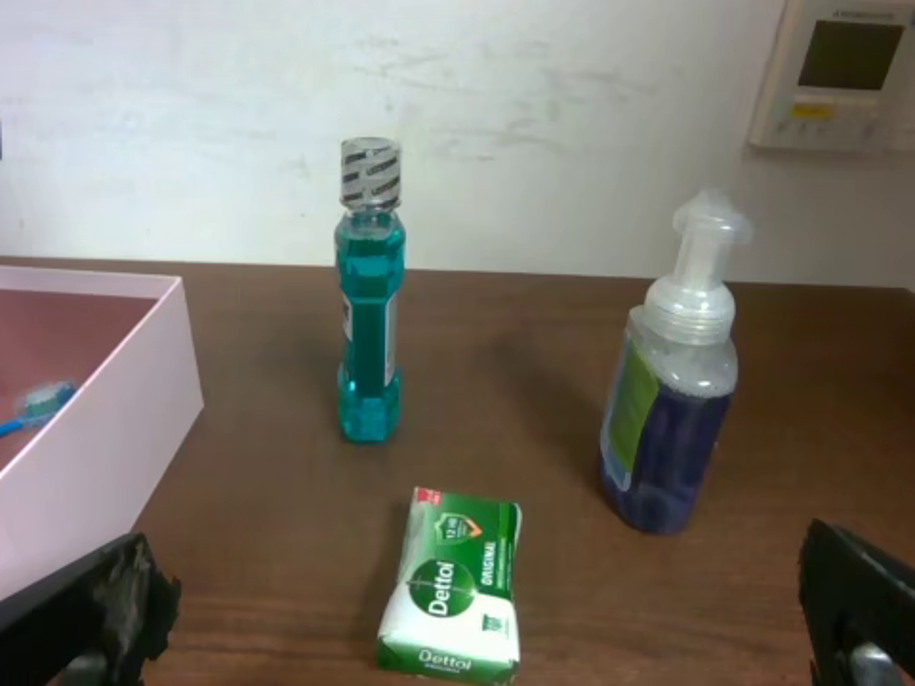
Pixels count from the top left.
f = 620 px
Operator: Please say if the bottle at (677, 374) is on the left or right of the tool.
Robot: right
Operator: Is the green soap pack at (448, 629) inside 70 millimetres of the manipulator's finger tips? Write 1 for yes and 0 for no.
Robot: 0
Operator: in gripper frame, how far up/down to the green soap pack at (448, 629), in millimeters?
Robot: 133 millimetres down
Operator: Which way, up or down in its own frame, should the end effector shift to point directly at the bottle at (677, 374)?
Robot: down
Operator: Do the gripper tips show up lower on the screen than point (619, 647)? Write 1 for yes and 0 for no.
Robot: 0
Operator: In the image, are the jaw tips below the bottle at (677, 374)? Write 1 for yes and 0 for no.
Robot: 1
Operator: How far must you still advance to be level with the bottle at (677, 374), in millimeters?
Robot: 190 millimetres
